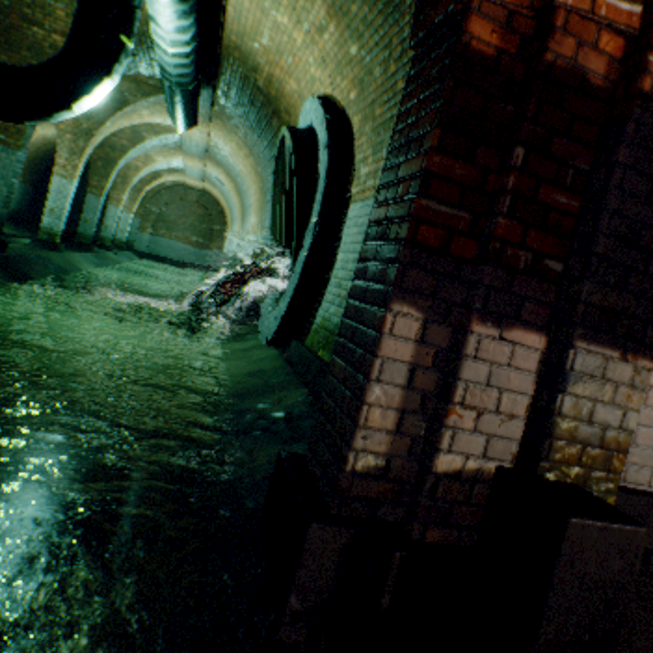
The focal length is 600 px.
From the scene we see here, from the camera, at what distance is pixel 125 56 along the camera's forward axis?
7.27m

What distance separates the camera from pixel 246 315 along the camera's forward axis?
1207cm

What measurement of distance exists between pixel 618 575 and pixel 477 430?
698 mm

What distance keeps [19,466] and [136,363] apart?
3.64 metres

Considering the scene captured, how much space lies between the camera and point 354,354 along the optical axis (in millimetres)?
2598

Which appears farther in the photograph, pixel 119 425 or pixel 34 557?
pixel 119 425

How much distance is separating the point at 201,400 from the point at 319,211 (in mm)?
2466

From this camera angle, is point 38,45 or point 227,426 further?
point 38,45

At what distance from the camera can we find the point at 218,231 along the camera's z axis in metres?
36.1

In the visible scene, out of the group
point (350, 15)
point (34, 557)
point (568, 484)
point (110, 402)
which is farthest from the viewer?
point (350, 15)

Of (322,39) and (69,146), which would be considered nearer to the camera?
(322,39)

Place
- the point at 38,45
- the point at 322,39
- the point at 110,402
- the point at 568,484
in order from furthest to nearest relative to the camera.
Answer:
the point at 38,45 → the point at 322,39 → the point at 110,402 → the point at 568,484

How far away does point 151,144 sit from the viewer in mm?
20964

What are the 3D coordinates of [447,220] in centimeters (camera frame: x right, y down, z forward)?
(49, -43, 232)

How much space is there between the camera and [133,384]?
6.29m

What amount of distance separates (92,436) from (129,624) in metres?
2.46

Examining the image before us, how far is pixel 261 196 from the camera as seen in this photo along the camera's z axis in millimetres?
16754

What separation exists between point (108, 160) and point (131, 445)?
1819 centimetres

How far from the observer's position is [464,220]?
2330 millimetres

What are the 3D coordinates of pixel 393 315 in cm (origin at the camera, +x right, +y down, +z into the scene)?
(27, -5, 232)

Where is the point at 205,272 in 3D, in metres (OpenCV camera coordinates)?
(-6.71, -3.21, 36.26)

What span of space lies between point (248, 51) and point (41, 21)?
3366 mm

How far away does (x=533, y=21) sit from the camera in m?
2.28
